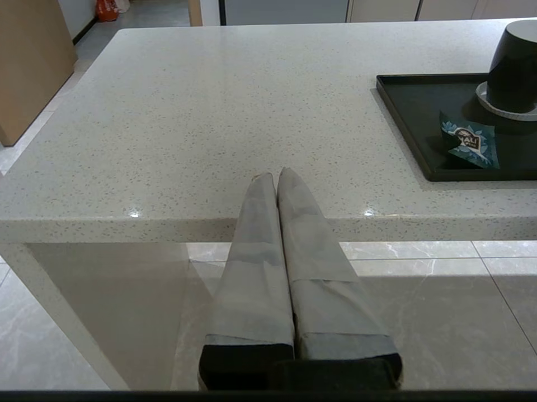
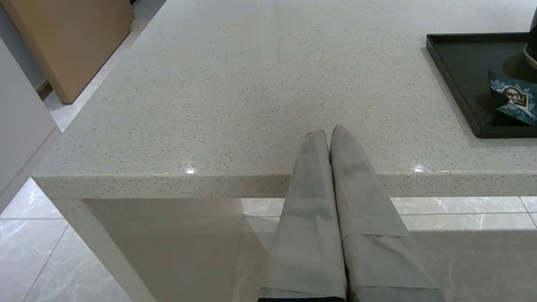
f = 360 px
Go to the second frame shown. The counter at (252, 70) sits 52.5 centimeters from the camera.
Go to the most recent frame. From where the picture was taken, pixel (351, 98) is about 45.9 centimeters away.
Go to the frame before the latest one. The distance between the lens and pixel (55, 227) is 34.8 centimeters.
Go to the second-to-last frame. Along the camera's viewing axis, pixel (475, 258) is 134.1 centimeters out.
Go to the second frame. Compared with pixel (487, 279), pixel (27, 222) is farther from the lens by 17.1 centimeters.
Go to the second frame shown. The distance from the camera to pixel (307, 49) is 57.1 centimeters.
